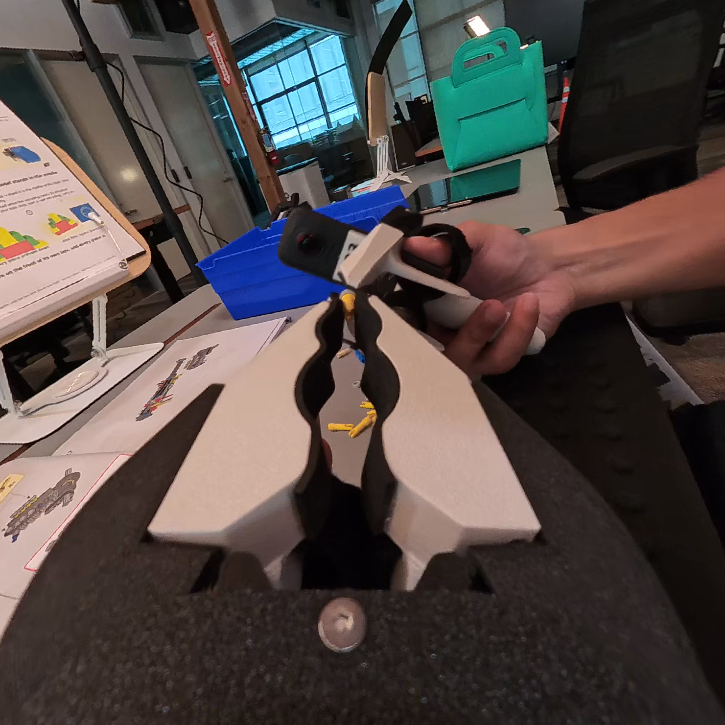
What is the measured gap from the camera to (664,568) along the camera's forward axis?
15.3 cm

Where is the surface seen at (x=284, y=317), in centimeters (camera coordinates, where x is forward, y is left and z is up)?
(54.6, 11.1, 6.4)

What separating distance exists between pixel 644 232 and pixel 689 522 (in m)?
0.20

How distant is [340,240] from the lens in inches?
11.61

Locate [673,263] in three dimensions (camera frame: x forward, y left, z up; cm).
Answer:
(27.1, -20.8, 6.7)

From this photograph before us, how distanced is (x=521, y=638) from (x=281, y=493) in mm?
41

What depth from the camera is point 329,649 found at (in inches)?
1.91

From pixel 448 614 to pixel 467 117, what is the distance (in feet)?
4.51

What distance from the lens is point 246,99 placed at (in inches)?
160.42

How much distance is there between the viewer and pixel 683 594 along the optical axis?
0.14 meters

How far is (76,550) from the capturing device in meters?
0.06

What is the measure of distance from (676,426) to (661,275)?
122 mm

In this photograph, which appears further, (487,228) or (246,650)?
(487,228)

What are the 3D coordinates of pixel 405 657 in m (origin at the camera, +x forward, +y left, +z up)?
(0.048, -0.005, -0.035)

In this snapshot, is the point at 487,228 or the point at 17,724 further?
the point at 487,228

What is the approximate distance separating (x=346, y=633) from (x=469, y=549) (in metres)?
0.02

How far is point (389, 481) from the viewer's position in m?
0.07

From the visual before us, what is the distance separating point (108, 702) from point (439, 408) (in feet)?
0.23

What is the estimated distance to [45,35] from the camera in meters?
3.52

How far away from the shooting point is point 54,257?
0.48 metres
